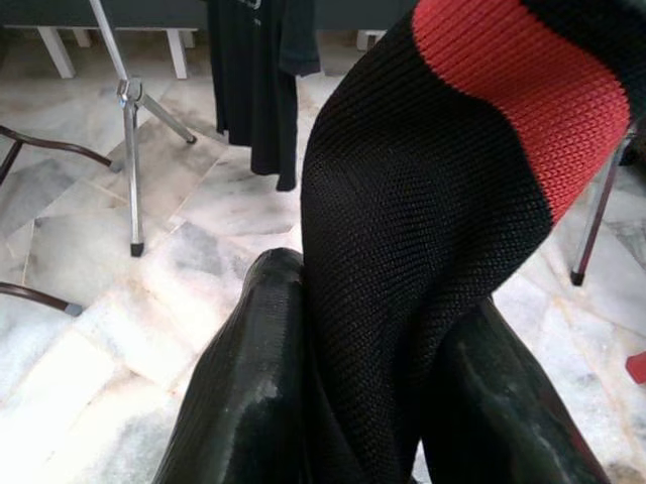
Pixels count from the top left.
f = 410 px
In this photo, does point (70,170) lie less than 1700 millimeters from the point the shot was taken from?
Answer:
Yes.
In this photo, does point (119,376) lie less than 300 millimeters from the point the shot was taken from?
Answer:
No.
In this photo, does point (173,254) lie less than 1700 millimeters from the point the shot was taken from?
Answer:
Yes.
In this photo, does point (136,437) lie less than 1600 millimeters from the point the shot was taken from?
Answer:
Yes.
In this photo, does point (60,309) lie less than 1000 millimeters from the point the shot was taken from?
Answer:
Yes.
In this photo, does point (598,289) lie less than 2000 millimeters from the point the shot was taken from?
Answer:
Yes.
